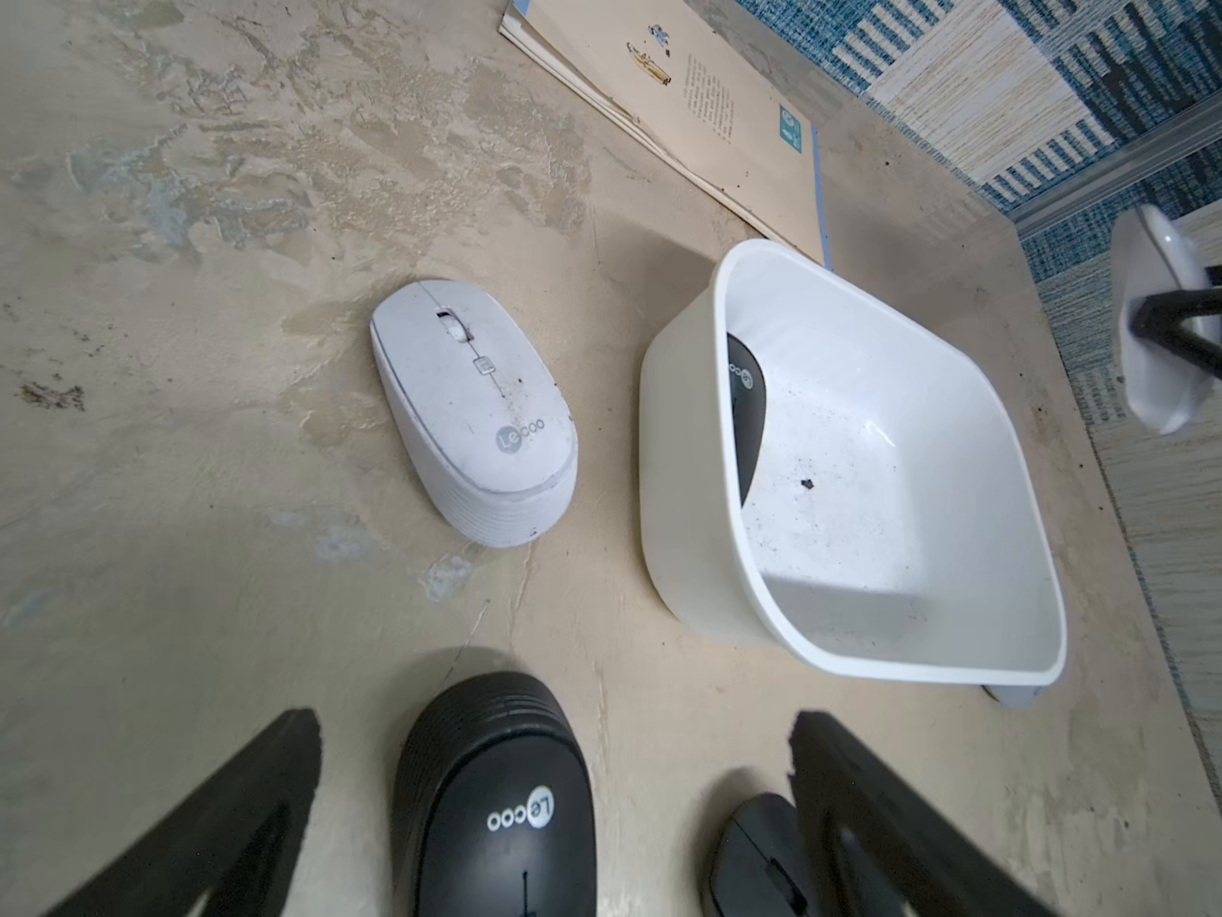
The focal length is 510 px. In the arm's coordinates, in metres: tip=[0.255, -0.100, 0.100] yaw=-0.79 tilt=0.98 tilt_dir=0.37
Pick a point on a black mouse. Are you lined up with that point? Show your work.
Black mouse: at (490, 794)
Where the gripper would land if lowered vertically: (444, 714)
Error right in the image ~ 0.011 m
Error up in the image ~ -0.018 m
Image right, in the arm's axes = (cos(yaw), sin(yaw)) = (cos(-0.79), sin(-0.79)) = (0.704, -0.710)
Image up, in the arm's axes = (-sin(yaw), cos(yaw)) = (0.710, 0.704)
Move = error right * image right + error up * image up = 0.011 * (0.704, -0.710) + (-0.018) * (0.710, 0.704) = (-0.005, -0.020) m
Goal = tip + move = (0.255, -0.100) + (-0.005, -0.020) = (0.250, -0.120) m
Length of the move = sqrt((-0.005)**2 + (-0.020)**2) = 0.021 m
Lined up (within 0.02 m)? 0.021 >= 0.02, so no
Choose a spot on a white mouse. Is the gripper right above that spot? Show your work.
White mouse: at (475, 399)
Where the gripper would land if lowered vertically: (444, 714)
Error right in the image ~ -0.001 m
Error up in the image ~ 0.090 m
Image right, in the arm's axes = (cos(yaw), sin(yaw)) = (cos(-0.79), sin(-0.79)) = (0.704, -0.710)
Image up, in the arm's axes = (-sin(yaw), cos(yaw)) = (0.710, 0.704)
Move = error right * image right + error up * image up = -0.001 * (0.704, -0.710) + 0.090 * (0.710, 0.704) = (0.063, 0.064) m
Goal = tip + move = (0.255, -0.100) + (0.063, 0.064) = (0.318, -0.036) m
Length of the move = sqrt(0.063**2 + 0.064**2) = 0.090 m
Lined up (within 0.02 m)? 0.090 >= 0.02, so no
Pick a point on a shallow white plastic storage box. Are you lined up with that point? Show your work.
Shallow white plastic storage box: at (887, 568)
Where the gripper would land if lowered vertically: (444, 714)
Error right in the image ~ 0.272 m
Error up in the image ~ 0.063 m
Image right, in the arm's axes = (cos(yaw), sin(yaw)) = (cos(-0.79), sin(-0.79)) = (0.704, -0.710)
Image up, in the arm's axes = (-sin(yaw), cos(yaw)) = (0.710, 0.704)
Move = error right * image right + error up * image up = 0.272 * (0.704, -0.710) + 0.063 * (0.710, 0.704) = (0.236, -0.149) m
Goal = tip + move = (0.255, -0.100) + (0.236, -0.149) = (0.491, -0.249) m
Length of the move = sqrt(0.236**2 + (-0.149)**2) = 0.279 m
Lined up (within 0.02 m)? 0.279 >= 0.02, so no
